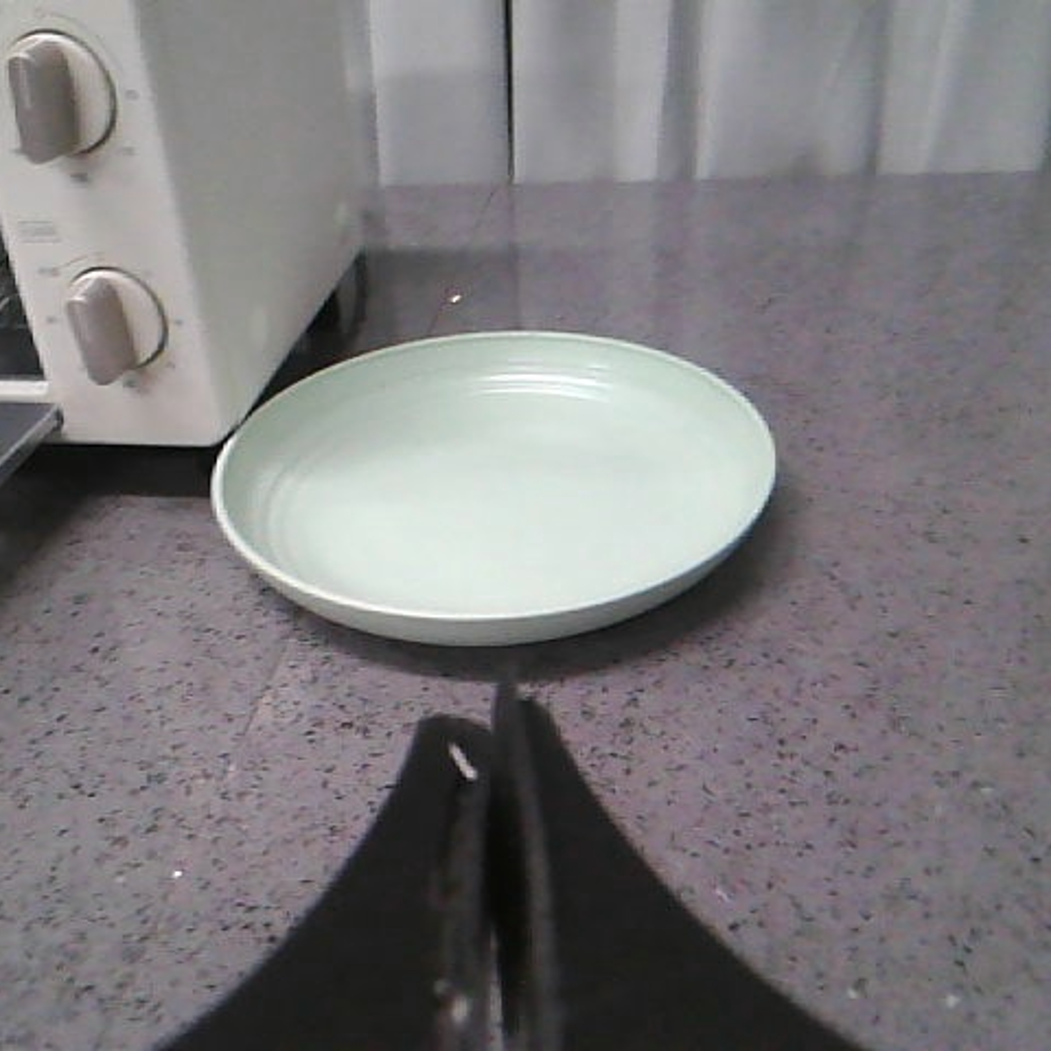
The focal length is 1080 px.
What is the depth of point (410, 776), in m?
0.097
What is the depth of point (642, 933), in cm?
7.3
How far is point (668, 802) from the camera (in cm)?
27.6
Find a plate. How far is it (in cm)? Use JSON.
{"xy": [484, 487], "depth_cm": 40.5}
